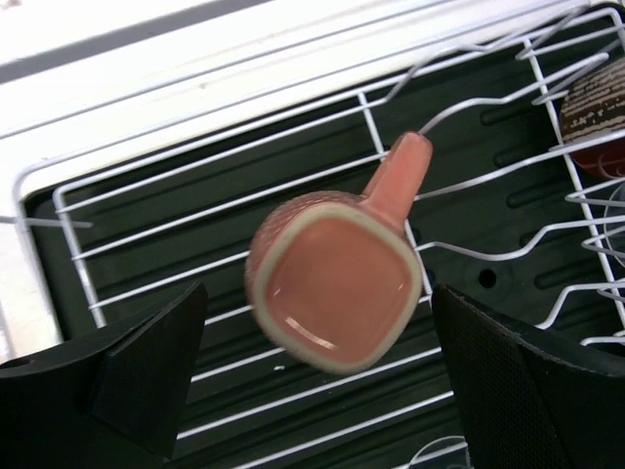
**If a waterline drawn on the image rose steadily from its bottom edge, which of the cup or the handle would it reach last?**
the handle

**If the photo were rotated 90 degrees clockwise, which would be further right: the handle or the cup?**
the handle

